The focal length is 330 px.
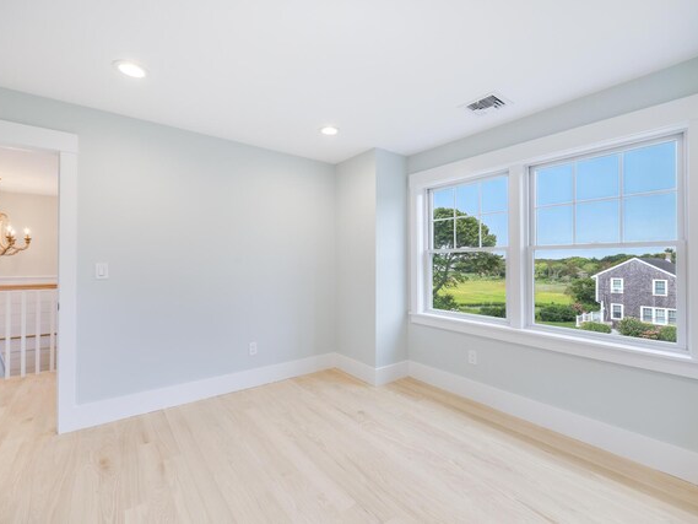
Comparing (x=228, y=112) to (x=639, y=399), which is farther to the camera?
(x=228, y=112)

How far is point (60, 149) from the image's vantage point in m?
2.31

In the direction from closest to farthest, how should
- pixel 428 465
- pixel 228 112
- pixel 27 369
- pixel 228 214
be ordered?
pixel 428 465 → pixel 228 112 → pixel 228 214 → pixel 27 369

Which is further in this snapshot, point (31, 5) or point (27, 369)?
point (27, 369)

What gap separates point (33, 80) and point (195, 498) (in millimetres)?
2756

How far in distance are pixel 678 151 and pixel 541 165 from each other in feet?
2.57

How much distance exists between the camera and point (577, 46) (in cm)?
186

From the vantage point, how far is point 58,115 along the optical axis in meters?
2.32

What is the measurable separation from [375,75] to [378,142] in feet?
3.85

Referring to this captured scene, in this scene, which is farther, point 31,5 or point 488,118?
point 488,118

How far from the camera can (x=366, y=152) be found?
3506mm

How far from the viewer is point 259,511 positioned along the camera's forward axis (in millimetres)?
1675

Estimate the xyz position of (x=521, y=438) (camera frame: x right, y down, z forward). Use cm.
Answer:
(123, 126, 241)

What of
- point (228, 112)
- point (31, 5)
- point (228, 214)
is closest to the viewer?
point (31, 5)

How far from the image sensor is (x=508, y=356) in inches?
111

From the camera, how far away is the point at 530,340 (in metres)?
2.67

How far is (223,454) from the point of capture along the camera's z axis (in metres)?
2.13

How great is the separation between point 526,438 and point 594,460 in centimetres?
38

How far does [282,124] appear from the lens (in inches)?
111

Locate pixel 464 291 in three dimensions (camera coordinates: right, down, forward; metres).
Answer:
(1.15, 0.30, 3.37)

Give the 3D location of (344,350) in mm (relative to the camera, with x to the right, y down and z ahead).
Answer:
(-65, 1013, 3791)

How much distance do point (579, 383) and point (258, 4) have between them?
3039 mm

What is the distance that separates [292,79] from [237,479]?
8.12 ft
